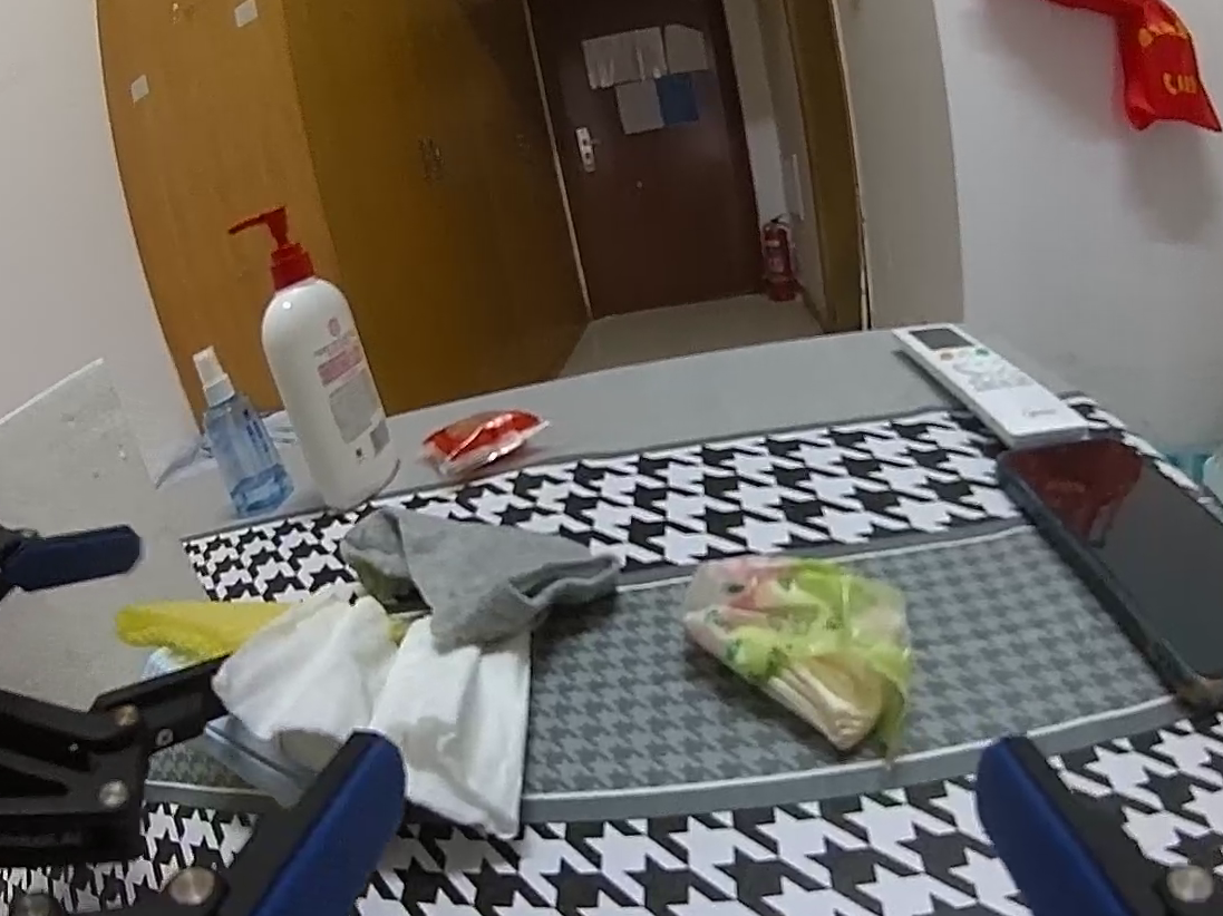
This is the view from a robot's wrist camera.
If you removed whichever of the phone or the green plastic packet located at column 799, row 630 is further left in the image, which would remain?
The phone
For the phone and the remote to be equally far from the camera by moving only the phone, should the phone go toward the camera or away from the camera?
Away from the camera
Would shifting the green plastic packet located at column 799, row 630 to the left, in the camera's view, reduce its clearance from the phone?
No
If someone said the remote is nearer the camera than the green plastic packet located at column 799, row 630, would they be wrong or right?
Wrong
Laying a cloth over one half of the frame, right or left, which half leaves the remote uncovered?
Left
